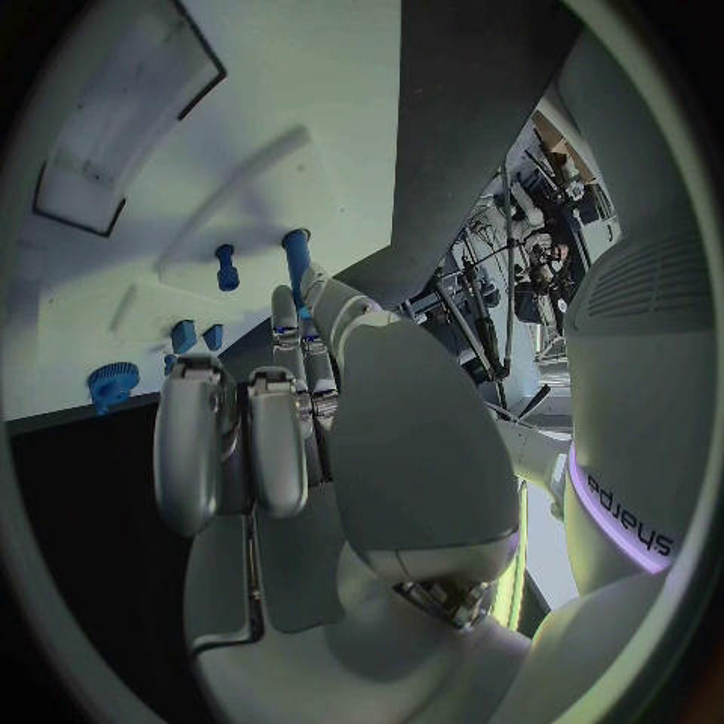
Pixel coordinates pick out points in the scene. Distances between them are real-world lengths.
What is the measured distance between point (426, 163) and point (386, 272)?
0.198 m

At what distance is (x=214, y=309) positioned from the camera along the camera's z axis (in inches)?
6.07

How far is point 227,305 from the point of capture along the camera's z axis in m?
0.162

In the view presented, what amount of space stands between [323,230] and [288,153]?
0.072 metres

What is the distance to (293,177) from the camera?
0.294ft

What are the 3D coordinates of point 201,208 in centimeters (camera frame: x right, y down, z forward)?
(-7.9, -6.2, 7.3)

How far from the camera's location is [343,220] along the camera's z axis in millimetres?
150

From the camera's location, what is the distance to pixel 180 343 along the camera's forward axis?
0.133 m

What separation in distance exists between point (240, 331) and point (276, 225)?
0.157 m

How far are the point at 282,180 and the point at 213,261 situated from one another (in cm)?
6.2

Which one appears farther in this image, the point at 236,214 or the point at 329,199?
the point at 329,199

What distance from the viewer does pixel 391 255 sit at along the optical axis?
26.9 cm

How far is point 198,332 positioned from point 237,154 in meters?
0.154

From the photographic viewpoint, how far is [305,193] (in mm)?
105

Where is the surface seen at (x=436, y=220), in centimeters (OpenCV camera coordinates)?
(10.2, -14.4, 22.4)

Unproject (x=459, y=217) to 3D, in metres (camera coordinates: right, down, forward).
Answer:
(0.142, -0.160, 0.234)

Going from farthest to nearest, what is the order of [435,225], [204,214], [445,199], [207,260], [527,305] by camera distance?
[527,305], [435,225], [445,199], [207,260], [204,214]

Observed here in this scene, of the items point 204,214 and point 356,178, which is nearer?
point 204,214

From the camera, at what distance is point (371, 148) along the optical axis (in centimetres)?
9.7

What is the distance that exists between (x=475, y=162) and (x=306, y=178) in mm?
160

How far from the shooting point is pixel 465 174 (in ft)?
0.491

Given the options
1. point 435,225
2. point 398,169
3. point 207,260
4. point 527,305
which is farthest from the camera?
point 527,305
